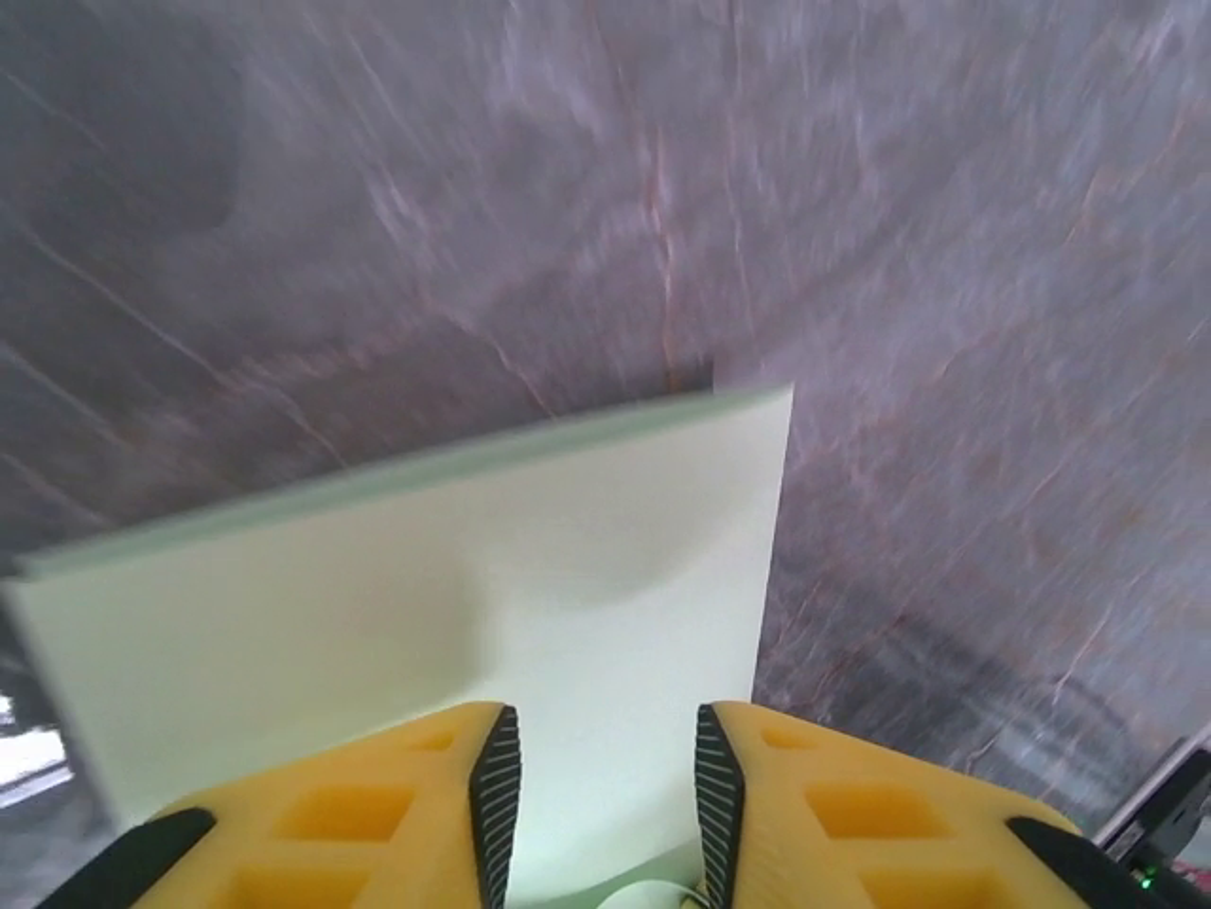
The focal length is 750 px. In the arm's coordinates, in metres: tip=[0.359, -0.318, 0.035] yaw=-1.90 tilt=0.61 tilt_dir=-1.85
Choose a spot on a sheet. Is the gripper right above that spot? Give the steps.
Sheet: at (473, 588)
Spot straight below the gripper: (544, 666)
Offset right in the picture: about -0.010 m
Offset up in the picture: about 0.018 m
Picture right, in the arm's axes = (cos(yaw), sin(yaw)) = (cos(-1.90), sin(-1.90)) = (-0.323, -0.946)
Picture up, in the arm's axes = (-sin(yaw), cos(yaw)) = (0.946, -0.323)
Move = offset right * picture right + offset up * picture up = -0.010 * (-0.323, -0.946) + 0.018 * (0.946, -0.323) = (0.020, 0.004) m
Target = tip + move = (0.359, -0.318) + (0.020, 0.004) = (0.379, -0.314) m
Distance to move = sqrt(0.020^2 + 0.004^2) = 0.02040 m
Lined up (within 0.02 m)? 0.02040 >= 0.02, so no
